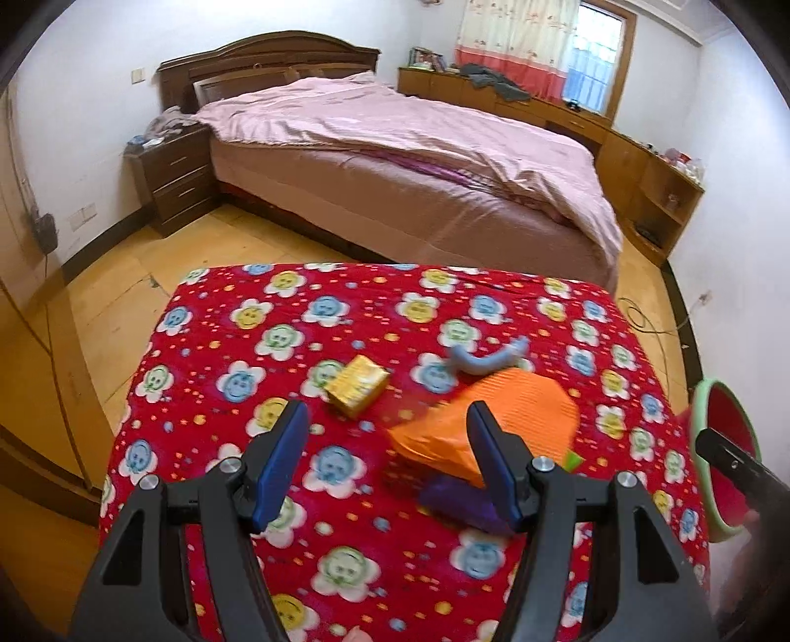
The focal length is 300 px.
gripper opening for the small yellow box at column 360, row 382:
1.7 in
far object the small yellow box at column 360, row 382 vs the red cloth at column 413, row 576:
the small yellow box
